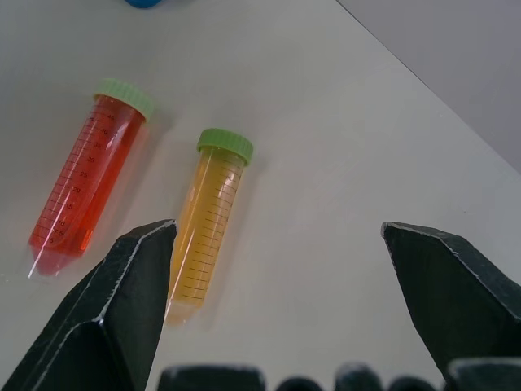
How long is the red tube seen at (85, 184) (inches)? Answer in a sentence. The object referred to as the red tube seen at (85, 184) is roughly 4.6in long.
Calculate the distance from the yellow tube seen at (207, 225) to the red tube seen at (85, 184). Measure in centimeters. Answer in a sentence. The vector from the yellow tube seen at (207, 225) to the red tube seen at (85, 184) has a length of 7.2cm.
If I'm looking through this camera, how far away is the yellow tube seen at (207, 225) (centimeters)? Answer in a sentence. The yellow tube seen at (207, 225) appears at a camera distance of 19.3cm.
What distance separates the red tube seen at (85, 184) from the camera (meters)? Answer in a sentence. From where the picture was taken, the red tube seen at (85, 184) is about 0.178m away.
